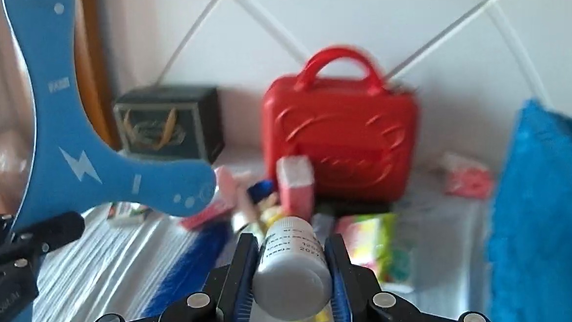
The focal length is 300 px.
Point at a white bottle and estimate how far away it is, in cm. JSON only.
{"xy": [293, 285], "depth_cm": 9.4}
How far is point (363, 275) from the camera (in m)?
0.093
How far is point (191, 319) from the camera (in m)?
0.068
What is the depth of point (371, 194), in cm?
58.2
